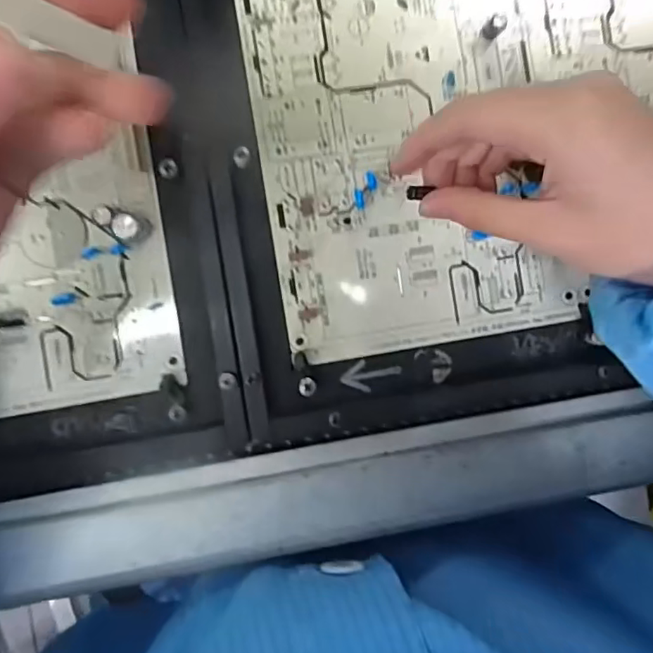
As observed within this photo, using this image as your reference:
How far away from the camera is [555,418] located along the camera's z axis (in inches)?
10.77

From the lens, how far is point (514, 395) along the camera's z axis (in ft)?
0.911

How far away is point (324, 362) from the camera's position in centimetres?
26.4

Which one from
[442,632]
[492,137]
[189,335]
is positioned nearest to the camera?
[492,137]

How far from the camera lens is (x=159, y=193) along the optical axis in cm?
24.7

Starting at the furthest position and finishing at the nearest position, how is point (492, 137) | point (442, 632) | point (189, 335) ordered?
point (189, 335) > point (442, 632) > point (492, 137)

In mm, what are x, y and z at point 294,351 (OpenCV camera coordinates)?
(-16, 11, 263)

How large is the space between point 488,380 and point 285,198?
0.133 metres

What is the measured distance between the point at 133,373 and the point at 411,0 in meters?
0.221

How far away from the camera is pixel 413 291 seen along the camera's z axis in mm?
263

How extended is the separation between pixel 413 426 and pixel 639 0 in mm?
239

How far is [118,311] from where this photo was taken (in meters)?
0.254

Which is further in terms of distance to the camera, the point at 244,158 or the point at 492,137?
the point at 244,158

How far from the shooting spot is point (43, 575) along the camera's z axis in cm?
25.9

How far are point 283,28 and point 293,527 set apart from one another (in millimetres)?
234

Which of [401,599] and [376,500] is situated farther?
[376,500]

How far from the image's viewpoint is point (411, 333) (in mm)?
266

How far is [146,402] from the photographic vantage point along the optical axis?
0.261 m

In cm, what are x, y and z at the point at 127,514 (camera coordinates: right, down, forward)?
(-8.9, 8.2, 25.6)

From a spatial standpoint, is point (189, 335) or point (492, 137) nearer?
point (492, 137)

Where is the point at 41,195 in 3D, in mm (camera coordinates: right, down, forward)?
(-130, -60, 243)

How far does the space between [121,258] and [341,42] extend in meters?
0.146

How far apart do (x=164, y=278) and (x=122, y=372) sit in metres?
0.047
